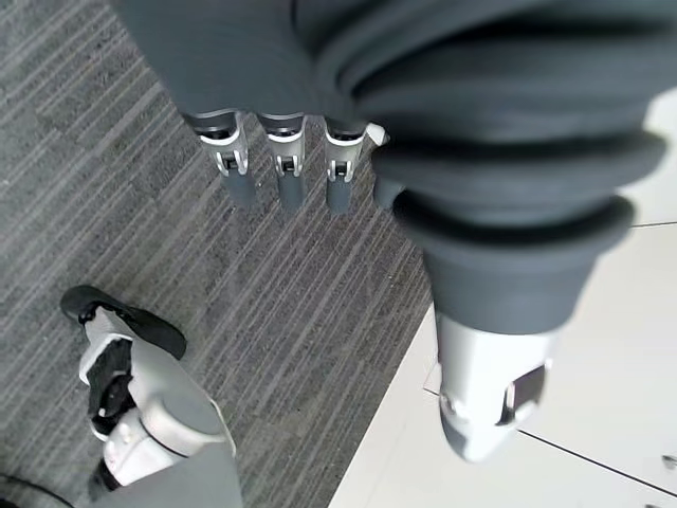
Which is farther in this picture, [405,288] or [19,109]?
[405,288]

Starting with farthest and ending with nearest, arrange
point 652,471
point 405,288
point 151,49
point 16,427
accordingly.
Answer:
point 405,288 → point 16,427 → point 652,471 → point 151,49

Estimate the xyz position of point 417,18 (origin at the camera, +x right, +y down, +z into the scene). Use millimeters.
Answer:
(10, -34, 44)

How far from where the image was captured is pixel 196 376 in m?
0.561

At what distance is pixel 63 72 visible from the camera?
46.6cm

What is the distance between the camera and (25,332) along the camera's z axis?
454 millimetres

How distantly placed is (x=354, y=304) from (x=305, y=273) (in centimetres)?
13.5

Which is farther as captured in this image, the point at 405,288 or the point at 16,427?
the point at 405,288

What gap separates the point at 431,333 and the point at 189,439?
0.603m

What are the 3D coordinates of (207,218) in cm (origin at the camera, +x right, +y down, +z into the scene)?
(-23.3, -9.7, 56.7)

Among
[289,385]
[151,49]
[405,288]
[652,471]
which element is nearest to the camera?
[151,49]

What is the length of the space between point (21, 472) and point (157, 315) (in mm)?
272

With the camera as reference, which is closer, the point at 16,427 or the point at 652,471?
the point at 652,471

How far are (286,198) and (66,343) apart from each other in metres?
0.495

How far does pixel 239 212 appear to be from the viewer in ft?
1.947

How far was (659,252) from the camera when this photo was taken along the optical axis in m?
0.507

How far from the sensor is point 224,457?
0.284m

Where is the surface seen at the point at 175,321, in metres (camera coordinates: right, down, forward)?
(-0.278, 0.077, 0.544)

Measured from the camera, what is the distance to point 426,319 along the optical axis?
80.9 cm

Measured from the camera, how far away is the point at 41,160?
0.458 meters

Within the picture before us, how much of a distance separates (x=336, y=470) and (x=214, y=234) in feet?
1.791

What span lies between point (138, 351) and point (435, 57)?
0.399 m

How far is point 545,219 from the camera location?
0.049m
